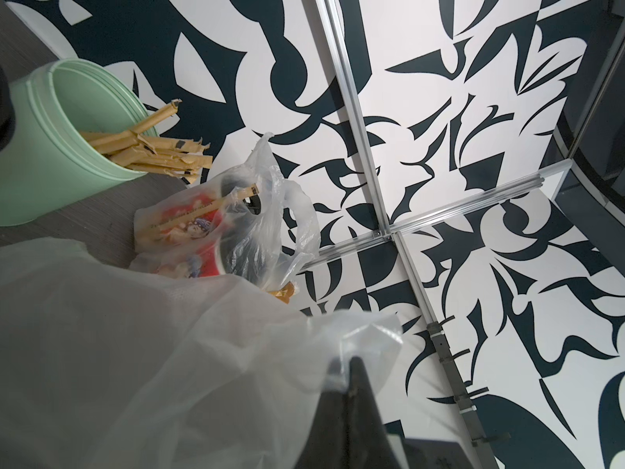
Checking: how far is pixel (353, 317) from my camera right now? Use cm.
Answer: 10.6 centimeters
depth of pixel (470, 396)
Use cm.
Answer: 58.2 centimeters
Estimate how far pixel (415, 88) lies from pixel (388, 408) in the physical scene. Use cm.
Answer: 70.4 centimeters
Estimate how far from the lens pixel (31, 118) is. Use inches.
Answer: 8.9 inches
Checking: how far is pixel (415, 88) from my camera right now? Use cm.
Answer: 53.6 centimeters
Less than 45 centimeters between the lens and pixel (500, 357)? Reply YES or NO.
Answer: NO
